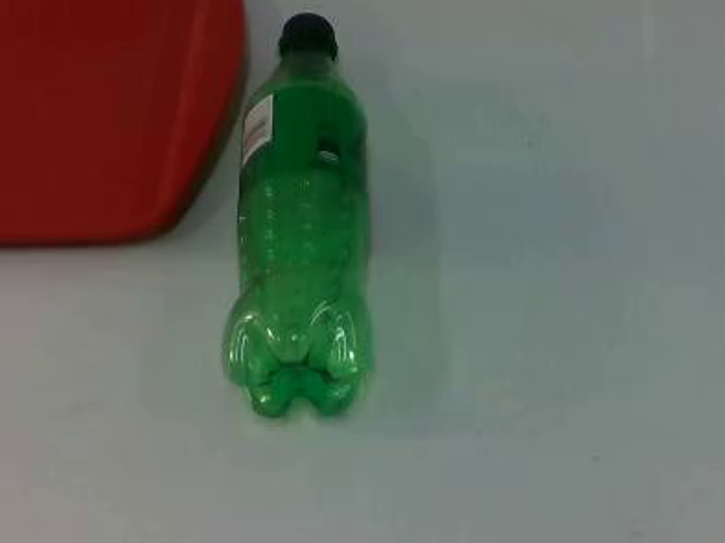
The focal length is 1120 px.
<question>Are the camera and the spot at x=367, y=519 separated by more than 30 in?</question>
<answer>No</answer>
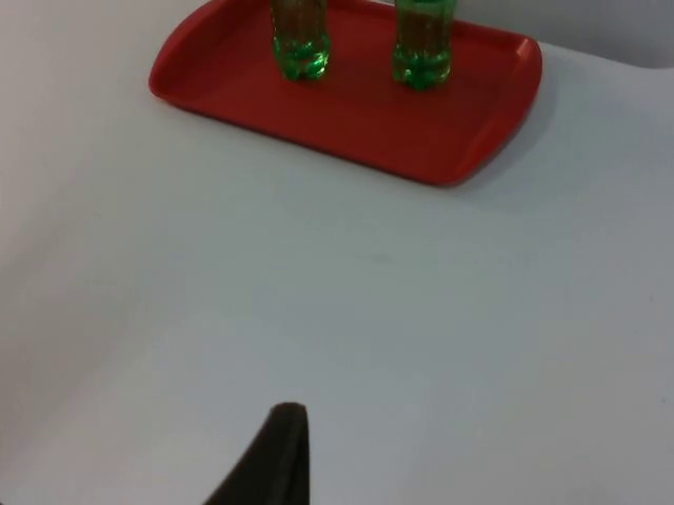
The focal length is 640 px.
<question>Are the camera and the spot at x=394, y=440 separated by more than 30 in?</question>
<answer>No</answer>
